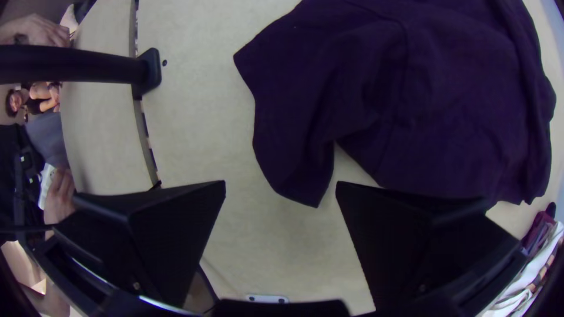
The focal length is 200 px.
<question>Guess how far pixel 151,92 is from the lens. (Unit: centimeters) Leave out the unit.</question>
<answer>18.4</answer>
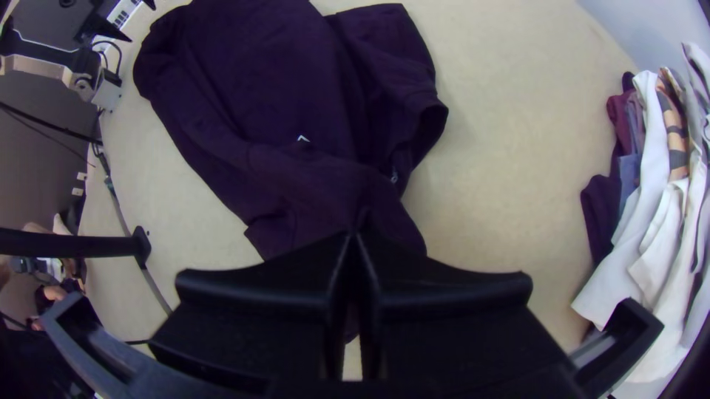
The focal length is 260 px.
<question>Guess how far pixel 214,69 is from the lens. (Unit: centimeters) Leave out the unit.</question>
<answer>25.9</answer>
